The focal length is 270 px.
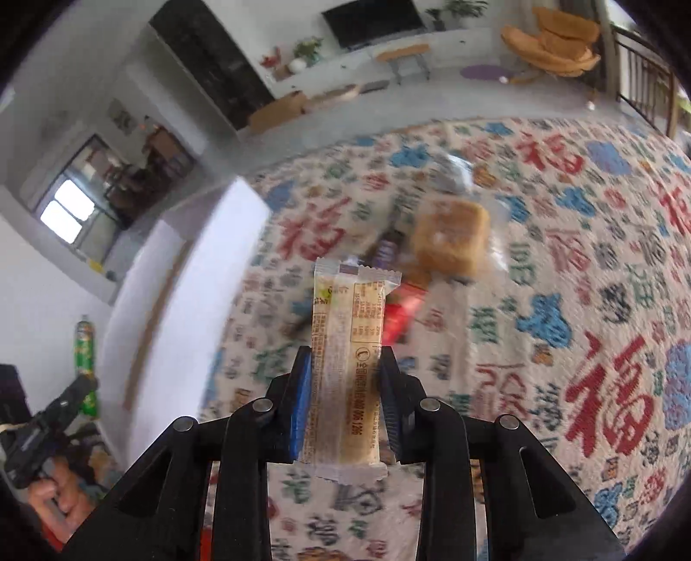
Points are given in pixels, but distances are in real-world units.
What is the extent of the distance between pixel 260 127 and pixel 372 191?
9.009 ft

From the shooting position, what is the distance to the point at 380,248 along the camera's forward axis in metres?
0.297

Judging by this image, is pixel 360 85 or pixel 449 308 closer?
pixel 449 308

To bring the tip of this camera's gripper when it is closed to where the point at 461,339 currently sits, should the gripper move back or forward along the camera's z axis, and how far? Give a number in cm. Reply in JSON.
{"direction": "forward", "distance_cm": 10.1}

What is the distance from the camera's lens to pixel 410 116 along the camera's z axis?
147.0 centimetres

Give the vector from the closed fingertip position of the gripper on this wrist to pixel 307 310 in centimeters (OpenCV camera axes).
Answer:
(-4.4, -0.6, 19.6)

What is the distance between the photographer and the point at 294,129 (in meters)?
2.151

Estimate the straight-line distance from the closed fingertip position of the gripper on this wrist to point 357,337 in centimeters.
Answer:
2.0

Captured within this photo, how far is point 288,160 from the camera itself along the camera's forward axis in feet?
1.886

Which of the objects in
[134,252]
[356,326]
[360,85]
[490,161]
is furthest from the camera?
[134,252]

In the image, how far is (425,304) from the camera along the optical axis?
26.5 cm

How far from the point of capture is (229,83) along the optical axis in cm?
226.0

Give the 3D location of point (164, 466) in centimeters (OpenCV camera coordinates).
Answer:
(-4.9, 5.0, 4.9)

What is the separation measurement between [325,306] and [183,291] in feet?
0.899

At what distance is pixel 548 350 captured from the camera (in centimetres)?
18.5

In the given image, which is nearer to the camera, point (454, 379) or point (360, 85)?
point (454, 379)

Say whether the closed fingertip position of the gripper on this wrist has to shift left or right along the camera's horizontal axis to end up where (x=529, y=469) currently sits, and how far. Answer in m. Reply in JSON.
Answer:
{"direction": "right", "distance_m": 0.049}

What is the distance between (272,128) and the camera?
244.4cm

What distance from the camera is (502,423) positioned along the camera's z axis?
0.203 ft

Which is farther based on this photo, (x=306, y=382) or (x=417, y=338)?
(x=417, y=338)

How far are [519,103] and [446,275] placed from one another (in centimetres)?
178.7

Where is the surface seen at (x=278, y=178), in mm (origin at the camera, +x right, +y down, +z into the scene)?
(-140, -236, 543)

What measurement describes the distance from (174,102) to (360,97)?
2972 mm

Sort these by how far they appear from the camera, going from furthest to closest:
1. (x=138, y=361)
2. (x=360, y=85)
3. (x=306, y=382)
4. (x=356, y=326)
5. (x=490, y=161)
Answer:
(x=360, y=85)
(x=138, y=361)
(x=490, y=161)
(x=356, y=326)
(x=306, y=382)

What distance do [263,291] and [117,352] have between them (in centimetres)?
38.5

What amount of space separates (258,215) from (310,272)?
0.566ft

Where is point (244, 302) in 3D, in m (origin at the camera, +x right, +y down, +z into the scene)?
(-0.148, 0.025, 0.384)
